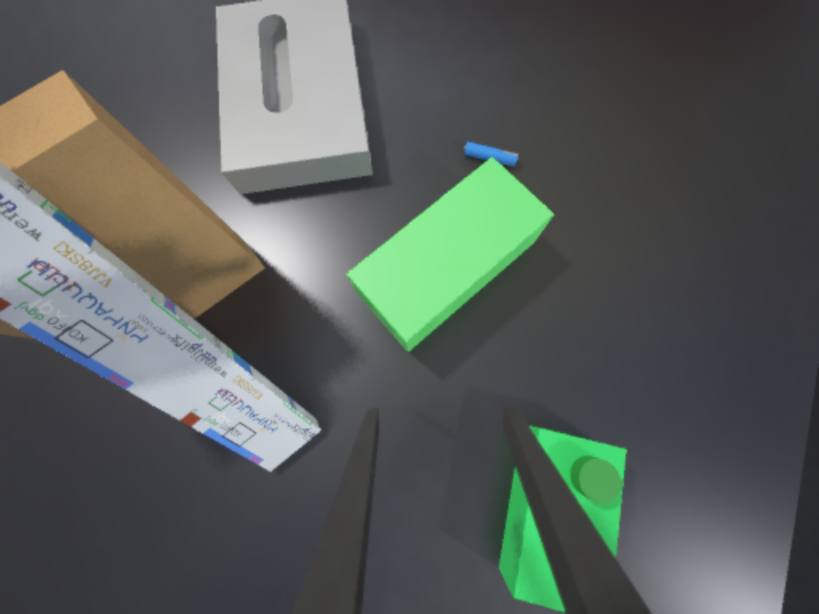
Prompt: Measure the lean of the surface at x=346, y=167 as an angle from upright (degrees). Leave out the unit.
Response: 0

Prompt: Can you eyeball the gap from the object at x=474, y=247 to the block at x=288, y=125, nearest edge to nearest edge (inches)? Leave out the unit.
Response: 3

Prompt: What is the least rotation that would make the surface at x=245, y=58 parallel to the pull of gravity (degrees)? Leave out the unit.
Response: 90

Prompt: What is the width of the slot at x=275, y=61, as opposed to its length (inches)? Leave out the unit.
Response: 1

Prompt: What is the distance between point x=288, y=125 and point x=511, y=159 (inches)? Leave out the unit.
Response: 7

